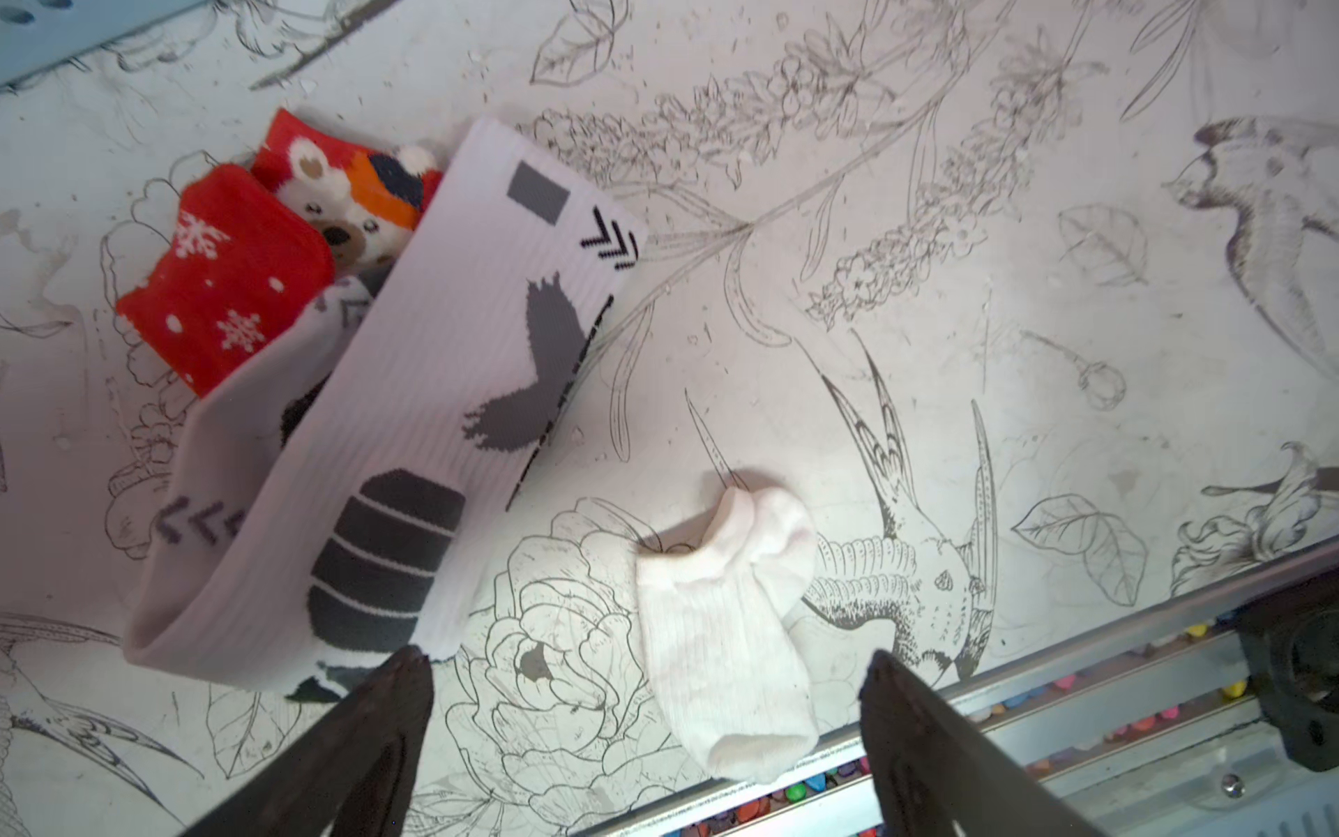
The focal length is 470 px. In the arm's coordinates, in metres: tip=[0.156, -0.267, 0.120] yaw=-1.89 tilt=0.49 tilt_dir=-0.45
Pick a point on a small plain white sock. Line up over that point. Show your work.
Small plain white sock: pixel (724, 630)
Where the gripper would land: (630, 536)
Offset right in the picture: about 0.038 m
Offset up in the picture: about -0.032 m
Picture right, in the arm's axes = (cos(yaw), sin(yaw)) = (cos(-1.89), sin(-1.89)) = (-0.314, -0.949)
Picture up, in the arm's axes = (-sin(yaw), cos(yaw)) = (0.949, -0.314)
Move = offset right * picture right + offset up * picture up = 0.038 * (-0.314, -0.949) + (-0.032) * (0.949, -0.314) = (-0.042, -0.026) m
New position = tip + move = (0.156, -0.267) + (-0.042, -0.026) = (0.114, -0.293) m
Length of the move = sqrt((-0.042)^2 + (-0.026)^2) = 0.049 m
Lined up before moving (within 0.02 m)? 0.049 >= 0.02, so no
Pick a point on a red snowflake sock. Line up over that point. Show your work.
Red snowflake sock: pixel (232, 276)
Where the gripper would land: (630, 536)
Offset right in the picture: about -0.148 m
Offset up in the picture: about 0.101 m
Picture right, in the arm's axes = (cos(yaw), sin(yaw)) = (cos(-1.89), sin(-1.89)) = (-0.314, -0.949)
Picture up, in the arm's axes = (-sin(yaw), cos(yaw)) = (0.949, -0.314)
Move = offset right * picture right + offset up * picture up = -0.148 * (-0.314, -0.949) + 0.101 * (0.949, -0.314) = (0.142, 0.109) m
New position = tip + move = (0.156, -0.267) + (0.142, 0.109) = (0.298, -0.158) m
Length of the move = sqrt(0.142^2 + 0.109^2) = 0.179 m
Lined up before moving (within 0.02 m)? 0.179 >= 0.02, so no
